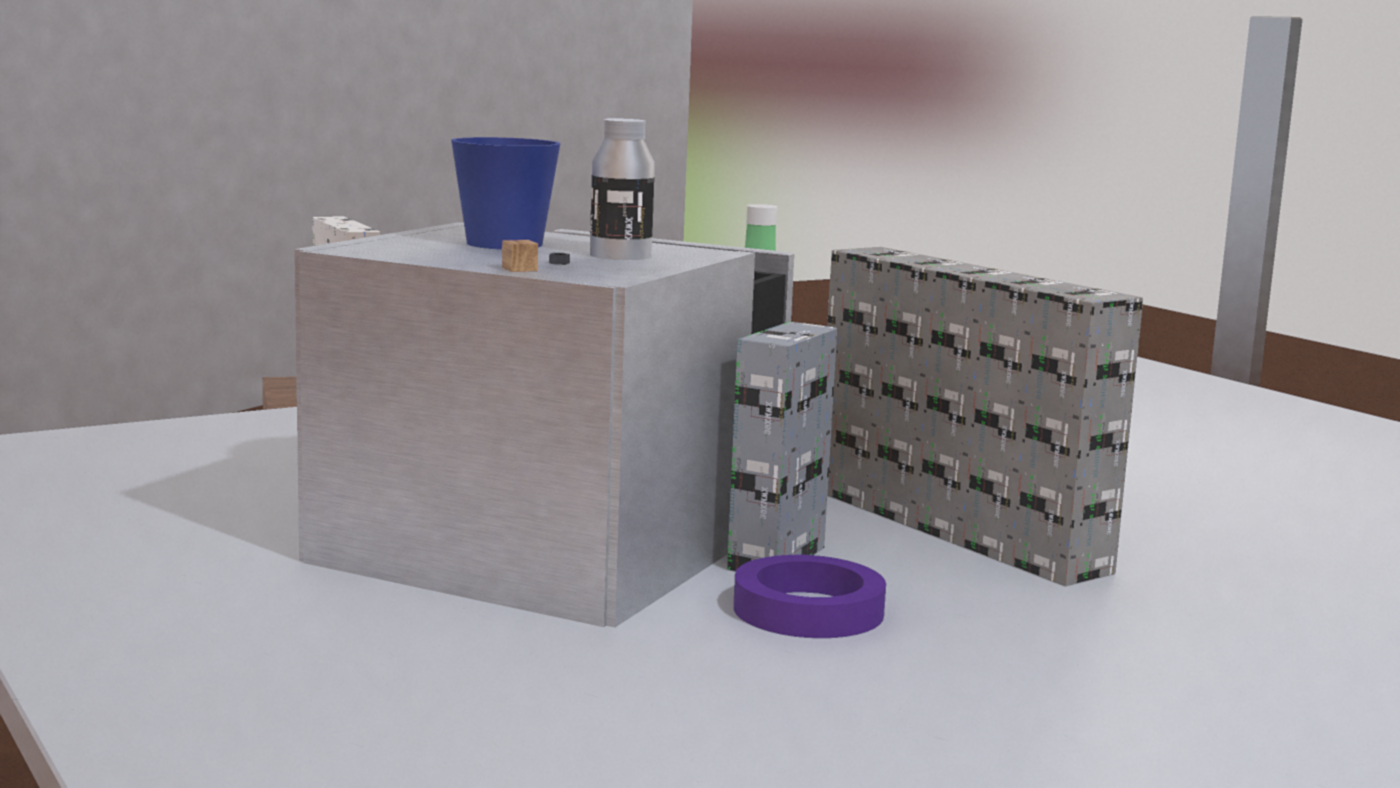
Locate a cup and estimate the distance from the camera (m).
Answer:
(504, 188), 1.207 m

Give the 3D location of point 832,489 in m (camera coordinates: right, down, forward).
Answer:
(0.117, 0.084, 1.450)

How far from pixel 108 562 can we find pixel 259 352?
11.009 feet

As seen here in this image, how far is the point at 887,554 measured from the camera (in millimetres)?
1302

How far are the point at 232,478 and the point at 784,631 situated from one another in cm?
56.9

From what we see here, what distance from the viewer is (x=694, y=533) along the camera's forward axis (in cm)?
122.3

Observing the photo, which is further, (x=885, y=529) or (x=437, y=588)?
(x=885, y=529)

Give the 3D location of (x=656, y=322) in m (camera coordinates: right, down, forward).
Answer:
(-0.030, -0.049, 1.119)

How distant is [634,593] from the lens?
1143 millimetres

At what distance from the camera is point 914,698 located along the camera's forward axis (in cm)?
102.4

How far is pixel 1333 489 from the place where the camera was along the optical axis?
1.55 metres

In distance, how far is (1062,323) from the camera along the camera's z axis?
1218 millimetres

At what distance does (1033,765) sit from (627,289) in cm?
39.1

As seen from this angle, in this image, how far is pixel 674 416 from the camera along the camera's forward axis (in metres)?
1.17

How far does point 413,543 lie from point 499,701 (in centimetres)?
21.7

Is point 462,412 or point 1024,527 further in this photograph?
point 1024,527

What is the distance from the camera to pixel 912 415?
1358 millimetres

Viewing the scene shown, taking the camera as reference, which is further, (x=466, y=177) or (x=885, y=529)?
(x=885, y=529)
